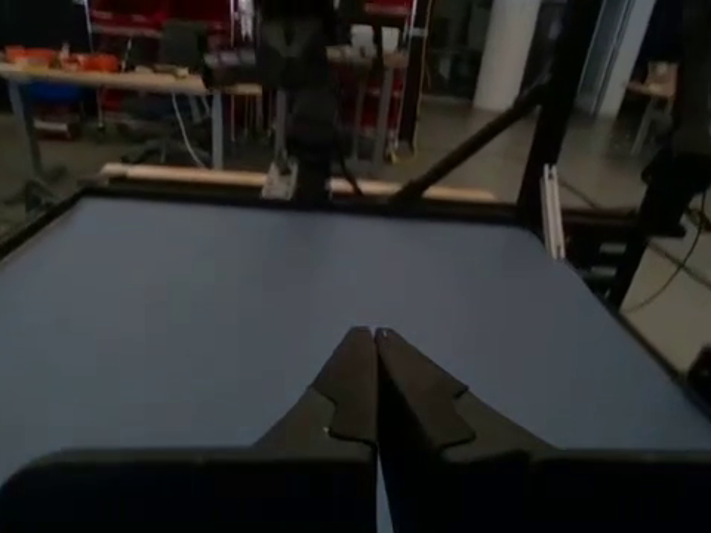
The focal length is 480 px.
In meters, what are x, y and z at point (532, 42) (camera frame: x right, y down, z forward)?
(1.980, -2.519, 5.455)

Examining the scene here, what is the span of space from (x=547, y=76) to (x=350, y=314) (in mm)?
490

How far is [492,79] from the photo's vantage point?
5.530 metres

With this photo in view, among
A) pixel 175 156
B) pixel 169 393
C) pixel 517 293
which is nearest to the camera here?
pixel 169 393

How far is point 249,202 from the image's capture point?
0.774 metres

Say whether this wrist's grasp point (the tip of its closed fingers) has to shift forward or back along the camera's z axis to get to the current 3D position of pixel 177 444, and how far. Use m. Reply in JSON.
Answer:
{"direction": "forward", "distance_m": 0.228}

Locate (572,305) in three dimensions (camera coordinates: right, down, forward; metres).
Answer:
(0.262, 0.048, 0.589)

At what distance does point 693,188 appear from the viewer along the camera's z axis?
0.809 metres

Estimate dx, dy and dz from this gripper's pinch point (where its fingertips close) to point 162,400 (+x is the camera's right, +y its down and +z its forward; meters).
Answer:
(-0.160, 0.087, 0.265)

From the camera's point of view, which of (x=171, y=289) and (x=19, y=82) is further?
(x=19, y=82)

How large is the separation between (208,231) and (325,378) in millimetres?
628

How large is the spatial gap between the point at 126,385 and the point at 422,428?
38.3cm

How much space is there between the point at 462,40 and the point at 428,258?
18.005 feet

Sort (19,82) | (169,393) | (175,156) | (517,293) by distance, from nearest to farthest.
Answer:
(169,393) < (517,293) < (19,82) < (175,156)

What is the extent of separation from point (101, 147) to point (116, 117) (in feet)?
1.275

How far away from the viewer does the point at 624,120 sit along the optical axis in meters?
5.965

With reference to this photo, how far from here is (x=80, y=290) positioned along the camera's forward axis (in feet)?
1.656

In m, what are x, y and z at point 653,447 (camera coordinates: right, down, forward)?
(0.240, 0.146, 0.391)

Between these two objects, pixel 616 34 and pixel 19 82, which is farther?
pixel 616 34

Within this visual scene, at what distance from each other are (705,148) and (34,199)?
3.363 feet

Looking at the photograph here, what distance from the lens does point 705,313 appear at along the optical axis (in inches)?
96.86

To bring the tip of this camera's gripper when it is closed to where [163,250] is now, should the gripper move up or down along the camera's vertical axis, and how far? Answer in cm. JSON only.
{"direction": "up", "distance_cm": 4.0}

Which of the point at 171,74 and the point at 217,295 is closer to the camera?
the point at 217,295

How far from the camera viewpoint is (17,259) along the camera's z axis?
0.548 m

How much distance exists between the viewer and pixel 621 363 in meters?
0.491

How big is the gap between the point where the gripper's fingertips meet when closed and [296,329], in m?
0.383

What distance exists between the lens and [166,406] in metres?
0.370
